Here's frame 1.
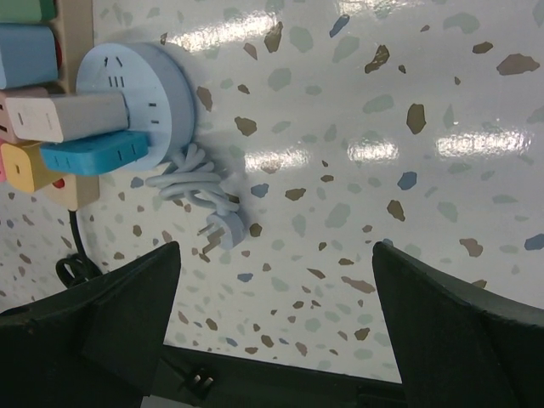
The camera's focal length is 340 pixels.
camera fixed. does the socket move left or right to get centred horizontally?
right
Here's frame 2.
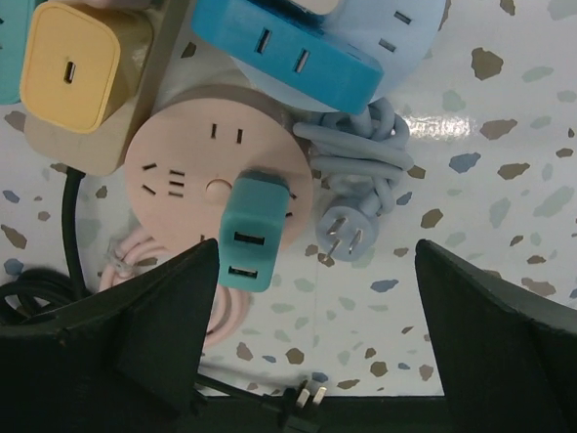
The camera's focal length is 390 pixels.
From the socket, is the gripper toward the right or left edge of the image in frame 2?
right
